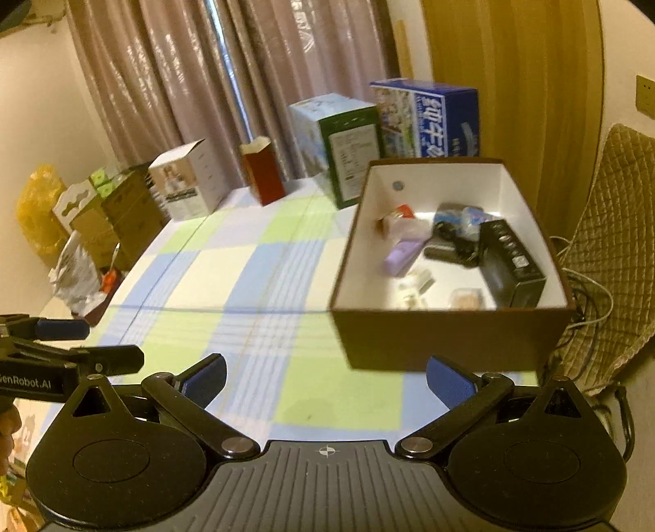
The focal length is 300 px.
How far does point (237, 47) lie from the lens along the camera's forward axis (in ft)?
3.641

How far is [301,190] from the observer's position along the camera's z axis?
73.6cm

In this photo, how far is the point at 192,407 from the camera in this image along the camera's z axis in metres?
0.070

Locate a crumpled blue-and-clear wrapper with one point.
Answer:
[466,217]

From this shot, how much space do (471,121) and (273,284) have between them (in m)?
0.472

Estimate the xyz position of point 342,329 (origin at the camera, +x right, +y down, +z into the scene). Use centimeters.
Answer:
(1.5, 4.5, 30.4)

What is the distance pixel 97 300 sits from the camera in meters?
0.994

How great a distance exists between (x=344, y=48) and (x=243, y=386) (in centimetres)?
146.1

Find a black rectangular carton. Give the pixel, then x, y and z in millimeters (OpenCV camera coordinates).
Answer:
(511, 262), at (221, -26, 319)

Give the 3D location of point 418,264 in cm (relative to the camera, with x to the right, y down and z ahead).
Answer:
(14.3, -3.0, 46.3)

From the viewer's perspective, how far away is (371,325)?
0.288m

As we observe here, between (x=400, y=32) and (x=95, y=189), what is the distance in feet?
5.266

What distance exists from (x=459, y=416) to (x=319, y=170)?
64.5cm

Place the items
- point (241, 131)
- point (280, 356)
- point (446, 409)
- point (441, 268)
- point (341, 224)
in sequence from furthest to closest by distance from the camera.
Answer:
point (241, 131) → point (341, 224) → point (441, 268) → point (280, 356) → point (446, 409)

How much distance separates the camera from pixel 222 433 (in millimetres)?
61

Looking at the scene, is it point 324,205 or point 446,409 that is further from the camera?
point 324,205

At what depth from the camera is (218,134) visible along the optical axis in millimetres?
1469

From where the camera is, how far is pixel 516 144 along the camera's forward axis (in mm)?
603

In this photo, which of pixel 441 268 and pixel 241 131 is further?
pixel 241 131

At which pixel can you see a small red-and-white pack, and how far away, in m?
(396, 217), 0.501 m
